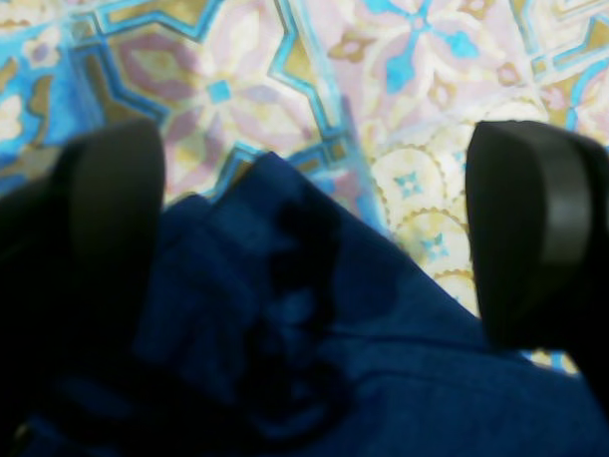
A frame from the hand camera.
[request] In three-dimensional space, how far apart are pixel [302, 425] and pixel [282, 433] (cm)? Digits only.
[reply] 0.8
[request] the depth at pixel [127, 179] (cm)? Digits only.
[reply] 8.9
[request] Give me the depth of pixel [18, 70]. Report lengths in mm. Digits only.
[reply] 189
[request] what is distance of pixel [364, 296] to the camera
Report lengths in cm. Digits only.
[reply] 21.0
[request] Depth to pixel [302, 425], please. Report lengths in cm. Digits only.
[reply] 20.3
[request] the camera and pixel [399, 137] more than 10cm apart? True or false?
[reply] True
